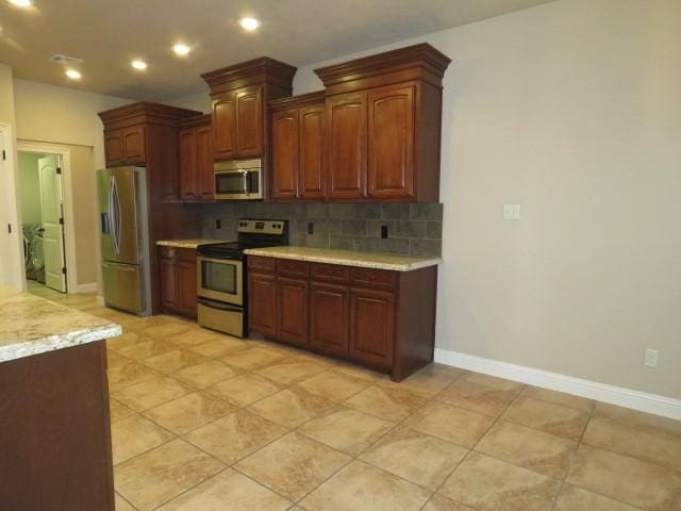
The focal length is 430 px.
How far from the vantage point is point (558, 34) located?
293 centimetres

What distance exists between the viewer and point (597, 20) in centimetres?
278

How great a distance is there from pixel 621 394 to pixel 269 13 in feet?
11.8

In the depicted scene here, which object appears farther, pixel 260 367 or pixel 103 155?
pixel 103 155

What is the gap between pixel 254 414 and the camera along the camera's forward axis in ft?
8.89

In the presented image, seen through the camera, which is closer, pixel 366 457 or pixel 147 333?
pixel 366 457

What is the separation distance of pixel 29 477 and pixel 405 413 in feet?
6.63

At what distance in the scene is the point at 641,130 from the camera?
2.68 m

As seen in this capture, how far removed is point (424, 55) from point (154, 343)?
11.2 ft

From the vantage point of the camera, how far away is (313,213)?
171 inches

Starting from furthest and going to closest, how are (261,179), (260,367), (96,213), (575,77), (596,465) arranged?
(96,213) → (261,179) → (260,367) → (575,77) → (596,465)

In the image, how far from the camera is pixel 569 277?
3000 millimetres

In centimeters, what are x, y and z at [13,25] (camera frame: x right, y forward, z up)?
(-258, 341, 182)

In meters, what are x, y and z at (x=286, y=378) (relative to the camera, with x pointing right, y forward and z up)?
(-0.41, 3.28, -0.93)

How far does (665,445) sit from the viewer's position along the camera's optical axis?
94.3 inches

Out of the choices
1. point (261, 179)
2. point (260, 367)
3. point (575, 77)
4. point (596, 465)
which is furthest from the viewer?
point (261, 179)

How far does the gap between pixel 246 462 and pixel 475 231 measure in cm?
230

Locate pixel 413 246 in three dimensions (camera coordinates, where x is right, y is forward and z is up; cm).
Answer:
(62, 368, 8)

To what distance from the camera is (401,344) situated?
127 inches

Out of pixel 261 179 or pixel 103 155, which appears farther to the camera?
pixel 103 155

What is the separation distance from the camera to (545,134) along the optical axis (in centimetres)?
302

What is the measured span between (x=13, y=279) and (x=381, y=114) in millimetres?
4159

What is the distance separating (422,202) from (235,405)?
2.10 metres
